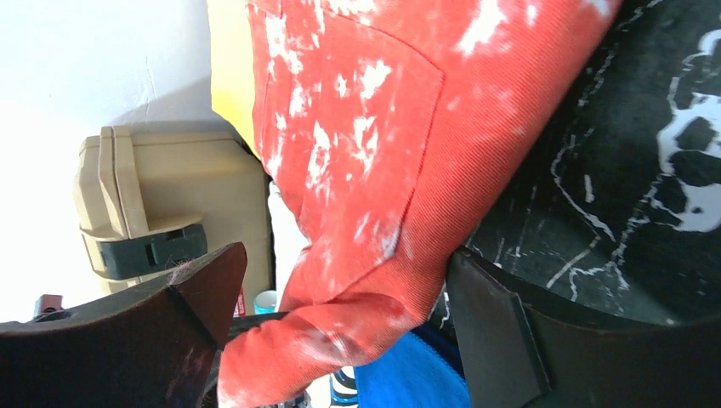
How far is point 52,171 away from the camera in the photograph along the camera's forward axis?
0.524 meters

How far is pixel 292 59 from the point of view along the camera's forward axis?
10.85 inches

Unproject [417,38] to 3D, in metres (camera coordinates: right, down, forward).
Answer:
(0.025, -0.074, 0.161)

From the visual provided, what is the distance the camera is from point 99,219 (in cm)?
39.6

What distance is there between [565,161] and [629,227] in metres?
0.035

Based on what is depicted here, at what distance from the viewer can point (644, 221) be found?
0.132m

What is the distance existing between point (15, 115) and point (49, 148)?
0.173ft

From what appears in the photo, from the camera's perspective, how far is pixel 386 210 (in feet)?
0.522

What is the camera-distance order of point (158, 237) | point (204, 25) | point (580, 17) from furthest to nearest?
point (204, 25), point (158, 237), point (580, 17)

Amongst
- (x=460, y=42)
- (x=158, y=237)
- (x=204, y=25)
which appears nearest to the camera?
(x=460, y=42)

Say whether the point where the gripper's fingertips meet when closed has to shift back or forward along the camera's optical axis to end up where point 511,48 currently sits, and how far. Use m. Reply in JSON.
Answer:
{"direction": "back", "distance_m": 0.028}

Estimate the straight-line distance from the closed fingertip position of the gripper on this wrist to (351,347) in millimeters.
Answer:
43

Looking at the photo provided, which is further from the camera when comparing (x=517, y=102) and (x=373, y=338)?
(x=373, y=338)

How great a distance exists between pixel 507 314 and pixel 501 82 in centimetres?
7.9

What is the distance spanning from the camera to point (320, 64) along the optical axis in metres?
0.249

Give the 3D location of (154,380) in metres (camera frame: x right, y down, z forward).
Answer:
(-0.047, 0.040, 0.084)

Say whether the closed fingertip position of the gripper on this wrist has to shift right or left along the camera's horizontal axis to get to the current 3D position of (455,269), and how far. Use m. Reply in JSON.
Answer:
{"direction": "right", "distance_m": 0.042}

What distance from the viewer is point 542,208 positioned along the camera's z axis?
0.545ft

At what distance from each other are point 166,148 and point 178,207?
0.123m

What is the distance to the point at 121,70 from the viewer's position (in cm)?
52.3

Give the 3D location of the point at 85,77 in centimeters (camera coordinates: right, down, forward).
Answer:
(-38.1, -18.0, 50.3)

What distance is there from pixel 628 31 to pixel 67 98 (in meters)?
0.629

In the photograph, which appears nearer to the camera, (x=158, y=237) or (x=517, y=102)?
(x=517, y=102)

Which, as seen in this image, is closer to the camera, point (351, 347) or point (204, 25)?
point (351, 347)

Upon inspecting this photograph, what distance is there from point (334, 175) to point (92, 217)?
31.3cm

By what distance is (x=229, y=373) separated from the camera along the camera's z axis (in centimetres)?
17.6

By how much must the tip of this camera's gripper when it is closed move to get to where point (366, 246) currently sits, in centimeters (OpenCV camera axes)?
(1.0, -0.1, 1.2)
